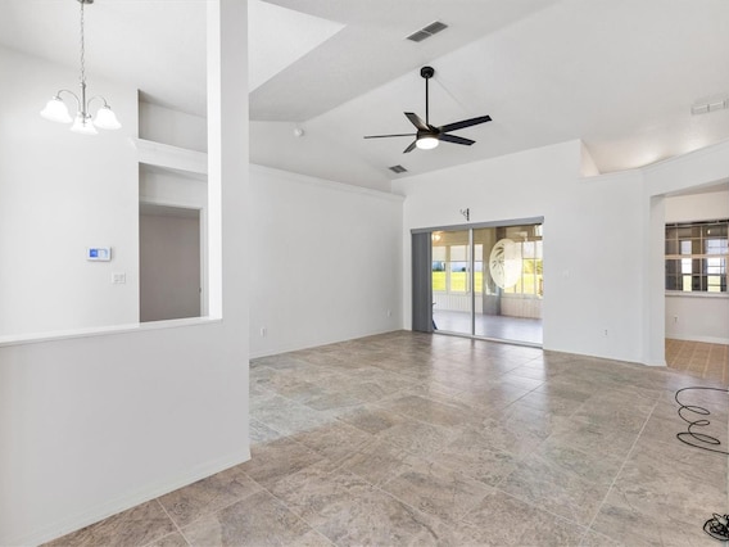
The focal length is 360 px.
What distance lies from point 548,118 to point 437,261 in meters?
3.43

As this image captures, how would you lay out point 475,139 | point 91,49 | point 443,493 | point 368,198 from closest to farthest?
point 443,493 → point 91,49 → point 475,139 → point 368,198

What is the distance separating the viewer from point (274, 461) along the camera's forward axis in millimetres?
2673

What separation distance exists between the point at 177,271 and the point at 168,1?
5413 mm

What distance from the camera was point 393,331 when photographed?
26.5 feet

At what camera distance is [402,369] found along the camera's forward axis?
519 centimetres

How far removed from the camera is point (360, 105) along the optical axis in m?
6.01

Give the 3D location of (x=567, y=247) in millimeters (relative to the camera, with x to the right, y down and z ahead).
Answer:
(3340, -433, 6138)

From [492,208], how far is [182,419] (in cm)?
621

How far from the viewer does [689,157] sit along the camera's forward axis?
4795 mm

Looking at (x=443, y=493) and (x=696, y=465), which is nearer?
(x=443, y=493)

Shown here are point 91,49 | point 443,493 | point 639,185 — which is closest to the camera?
point 443,493

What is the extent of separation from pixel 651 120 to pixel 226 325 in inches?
241

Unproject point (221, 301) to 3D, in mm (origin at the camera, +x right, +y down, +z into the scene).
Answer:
(-1017, 196, 2531)

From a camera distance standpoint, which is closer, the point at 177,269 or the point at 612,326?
the point at 612,326

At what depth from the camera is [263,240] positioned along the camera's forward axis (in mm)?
5844

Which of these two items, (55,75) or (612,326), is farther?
(612,326)

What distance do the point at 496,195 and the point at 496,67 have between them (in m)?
2.55

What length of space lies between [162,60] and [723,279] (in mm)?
9348

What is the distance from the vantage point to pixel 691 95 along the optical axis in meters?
4.60

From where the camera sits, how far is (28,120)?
12.1 feet

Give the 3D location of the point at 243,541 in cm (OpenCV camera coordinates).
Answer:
(-64, 140, 187)

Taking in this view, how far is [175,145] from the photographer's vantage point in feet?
16.6
